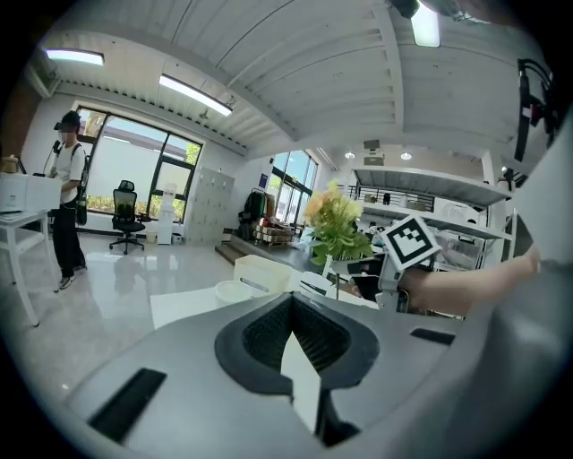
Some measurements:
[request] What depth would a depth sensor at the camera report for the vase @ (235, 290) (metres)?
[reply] 0.19
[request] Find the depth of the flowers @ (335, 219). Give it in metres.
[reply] 0.26
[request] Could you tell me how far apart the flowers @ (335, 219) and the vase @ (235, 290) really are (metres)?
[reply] 0.22
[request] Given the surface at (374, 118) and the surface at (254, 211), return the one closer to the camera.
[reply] surface at (374, 118)
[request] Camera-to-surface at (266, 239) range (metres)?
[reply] 3.37
